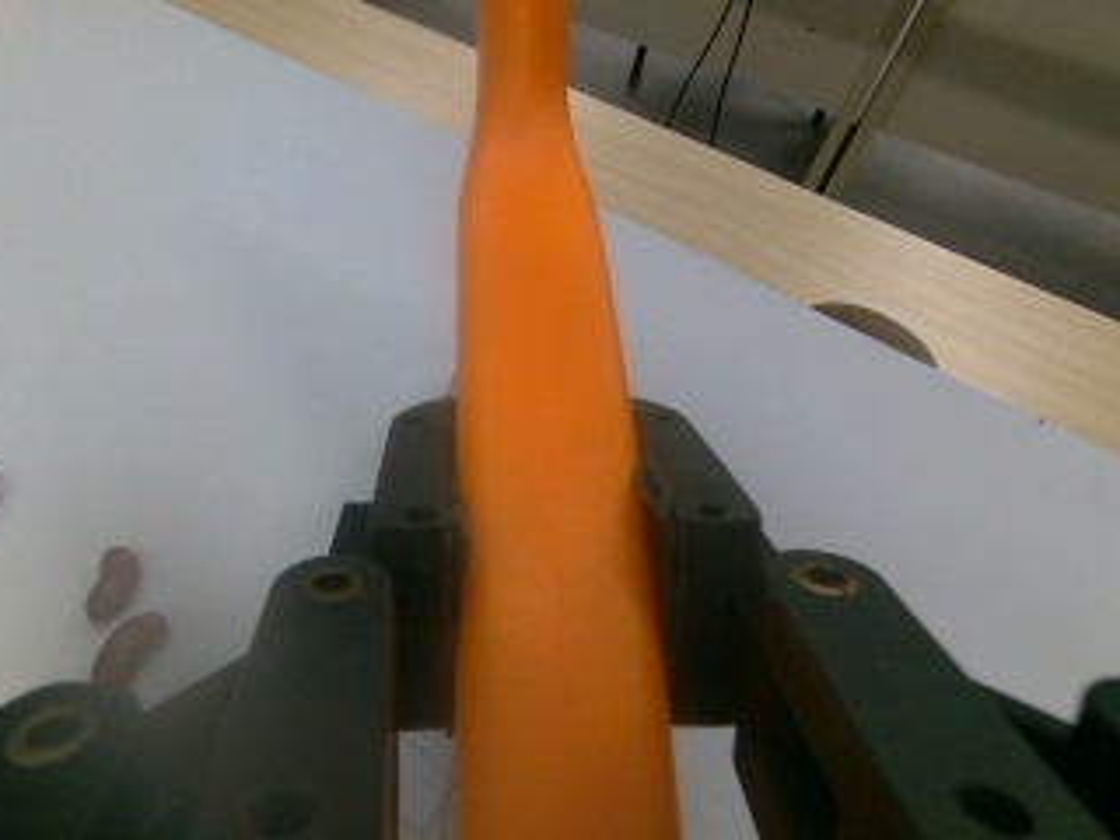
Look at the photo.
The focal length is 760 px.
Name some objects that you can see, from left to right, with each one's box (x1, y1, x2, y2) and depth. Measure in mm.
- dark red kidney bean: [88, 546, 140, 623], 155 mm
- dark red kidney bean: [91, 612, 168, 686], 146 mm

